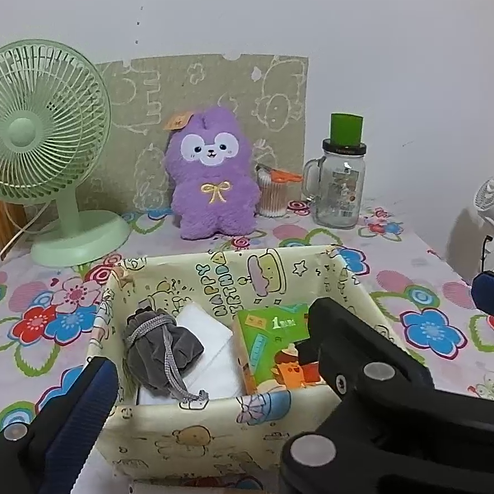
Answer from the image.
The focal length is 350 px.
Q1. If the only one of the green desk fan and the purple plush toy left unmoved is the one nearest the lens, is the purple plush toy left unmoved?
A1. no

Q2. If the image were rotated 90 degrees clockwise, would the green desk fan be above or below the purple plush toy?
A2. above

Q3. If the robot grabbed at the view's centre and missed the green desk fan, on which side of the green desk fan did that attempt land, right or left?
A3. right

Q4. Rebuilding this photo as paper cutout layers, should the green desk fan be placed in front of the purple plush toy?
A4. yes

